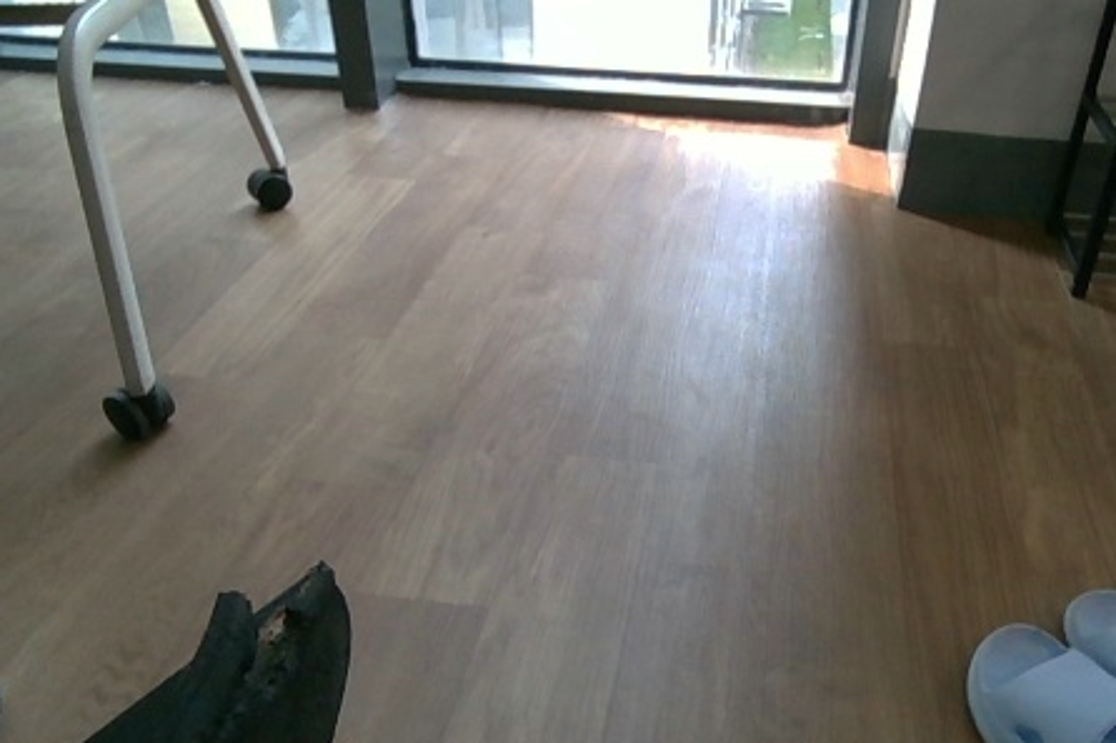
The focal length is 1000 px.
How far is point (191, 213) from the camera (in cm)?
133.2
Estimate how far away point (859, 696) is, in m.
0.702
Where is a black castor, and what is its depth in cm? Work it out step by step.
Position in the image: (136, 419)
Opposite edges: (113, 424), (171, 395)
Size in pixels = √((171 - 113)² + (424 - 395)²) = 65 px
Actual size ≈ 5.6 cm
Depth = focal length × actual size / size in pixels = 1000 × 5.6 / 65 = 86.2 cm
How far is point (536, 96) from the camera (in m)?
1.692
